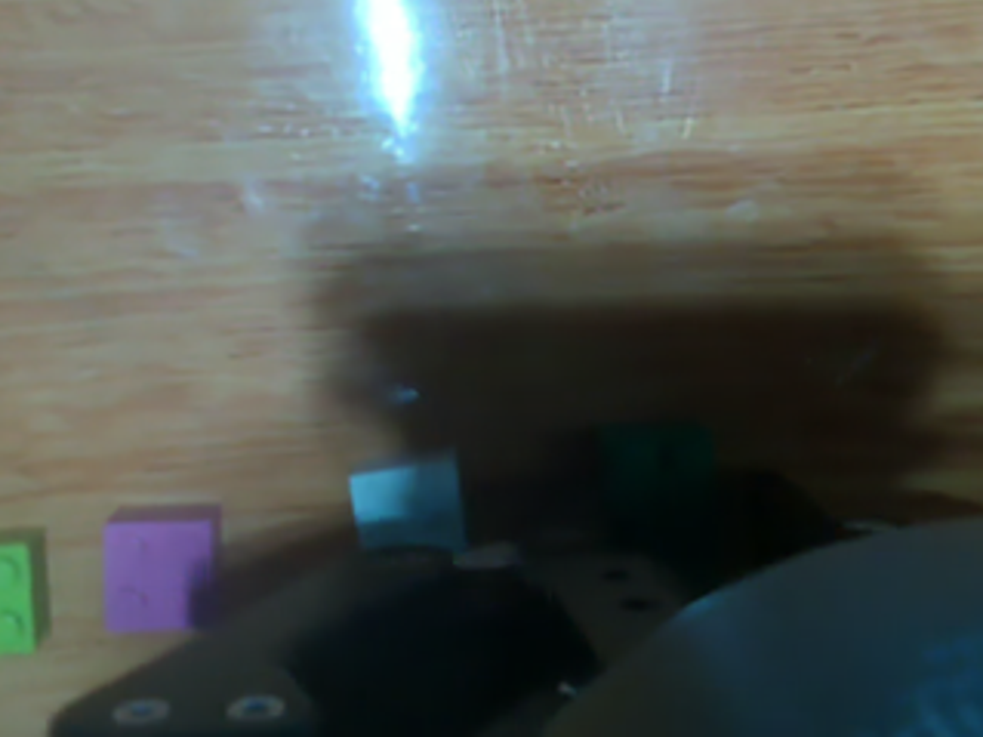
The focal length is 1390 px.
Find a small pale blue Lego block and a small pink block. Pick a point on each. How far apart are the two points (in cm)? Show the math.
Small pale blue Lego block: at (408, 501), depth ≈ 20.5 cm
Small pink block: at (161, 541), depth ≈ 20.6 cm
Gap in the image plane ≈ 3.7 cm
Depth gap = 20.6 - 20.5 = 0.1 cm
Total distance = sqrt(gap in the image plane^2 + depth gap^2) = sqrt(3.7^2 + 0.1^2) = 3.7 cm
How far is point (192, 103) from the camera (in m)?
0.214
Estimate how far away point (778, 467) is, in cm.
21.6
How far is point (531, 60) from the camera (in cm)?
21.5
